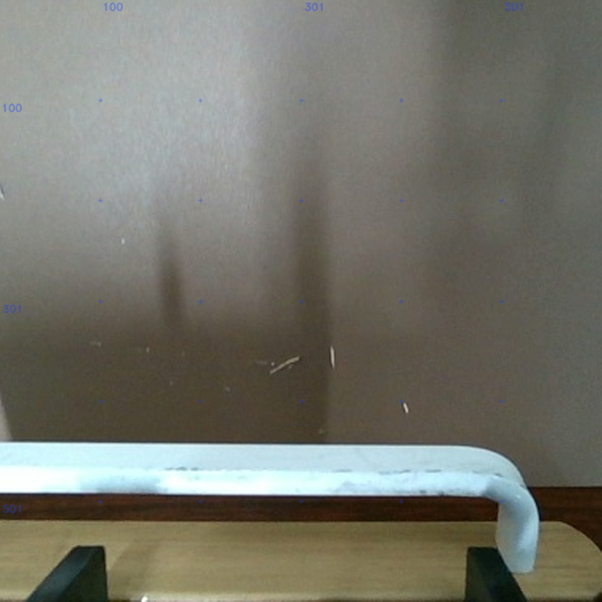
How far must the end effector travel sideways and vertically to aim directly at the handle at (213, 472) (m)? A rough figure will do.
left: 0.02 m and up: 0.03 m
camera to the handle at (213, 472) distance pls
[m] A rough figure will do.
~0.15 m
